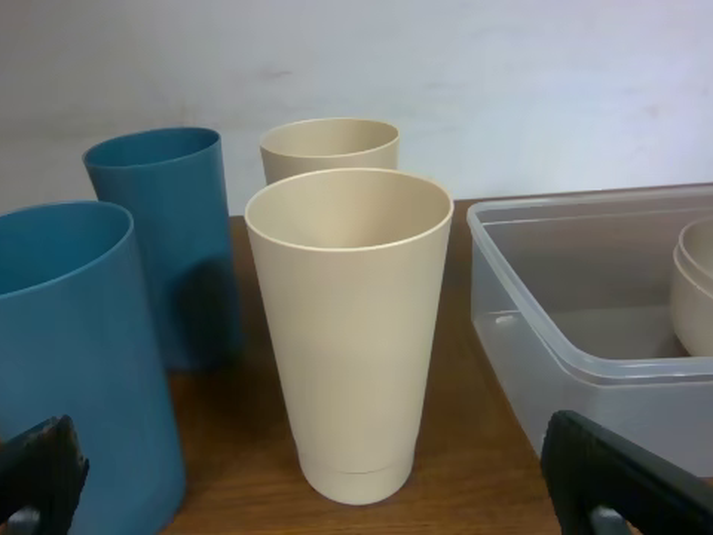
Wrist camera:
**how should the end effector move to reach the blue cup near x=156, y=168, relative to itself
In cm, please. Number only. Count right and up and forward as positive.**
[-9.4, +0.1, +20.8]

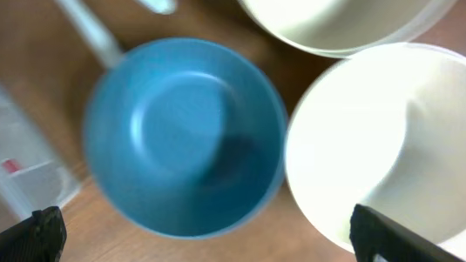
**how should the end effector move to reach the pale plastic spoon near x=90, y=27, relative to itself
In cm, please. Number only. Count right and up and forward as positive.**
[-11.7, +3.6, +23.4]

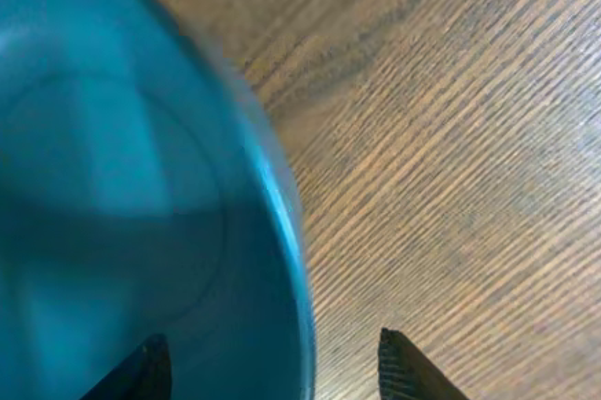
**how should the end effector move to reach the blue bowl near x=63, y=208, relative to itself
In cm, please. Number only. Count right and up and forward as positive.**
[-7.0, +0.2, +6.7]

